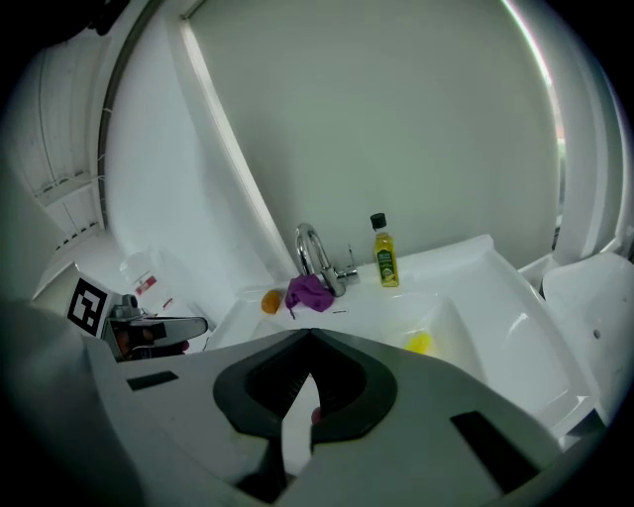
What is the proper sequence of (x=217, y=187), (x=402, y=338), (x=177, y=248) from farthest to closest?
(x=177, y=248) → (x=217, y=187) → (x=402, y=338)

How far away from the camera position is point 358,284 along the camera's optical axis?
455 mm

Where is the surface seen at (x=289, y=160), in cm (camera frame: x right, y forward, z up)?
(-9.2, 49.6, 33.0)

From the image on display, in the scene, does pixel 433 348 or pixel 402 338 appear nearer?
pixel 433 348

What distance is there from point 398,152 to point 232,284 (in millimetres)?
881

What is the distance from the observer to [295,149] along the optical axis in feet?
1.540

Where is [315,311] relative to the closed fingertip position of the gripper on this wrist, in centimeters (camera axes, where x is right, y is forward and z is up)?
(0.9, 34.1, -13.5)

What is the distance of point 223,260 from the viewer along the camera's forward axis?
0.612m

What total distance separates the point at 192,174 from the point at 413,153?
78.1 centimetres

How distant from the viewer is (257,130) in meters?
0.459

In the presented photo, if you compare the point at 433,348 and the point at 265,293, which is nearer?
the point at 433,348

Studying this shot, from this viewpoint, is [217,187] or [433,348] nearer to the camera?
[433,348]

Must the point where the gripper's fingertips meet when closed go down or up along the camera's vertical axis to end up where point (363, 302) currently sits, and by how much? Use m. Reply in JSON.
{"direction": "down", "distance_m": 0.093}

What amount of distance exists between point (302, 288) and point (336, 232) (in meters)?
0.259

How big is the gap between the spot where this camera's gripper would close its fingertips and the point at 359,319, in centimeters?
36.4

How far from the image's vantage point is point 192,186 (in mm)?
464

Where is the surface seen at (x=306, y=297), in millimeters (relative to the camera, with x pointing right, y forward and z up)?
(-25, 441, -140)

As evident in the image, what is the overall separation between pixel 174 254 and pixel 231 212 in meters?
0.645

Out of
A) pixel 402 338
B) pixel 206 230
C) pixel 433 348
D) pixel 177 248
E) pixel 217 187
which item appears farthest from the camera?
pixel 177 248

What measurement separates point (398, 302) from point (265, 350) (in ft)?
1.284

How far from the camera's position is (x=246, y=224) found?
50.9 cm

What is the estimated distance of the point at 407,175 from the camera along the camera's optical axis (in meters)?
0.416

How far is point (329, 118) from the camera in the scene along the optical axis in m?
0.392

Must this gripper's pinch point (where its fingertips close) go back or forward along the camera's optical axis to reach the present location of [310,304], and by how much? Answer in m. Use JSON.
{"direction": "forward", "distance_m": 0.330}

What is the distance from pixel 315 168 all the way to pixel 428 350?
65.5 centimetres

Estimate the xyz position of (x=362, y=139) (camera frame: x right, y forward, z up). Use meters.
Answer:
(0.151, 0.403, 0.359)

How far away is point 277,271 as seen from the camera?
1.947 feet
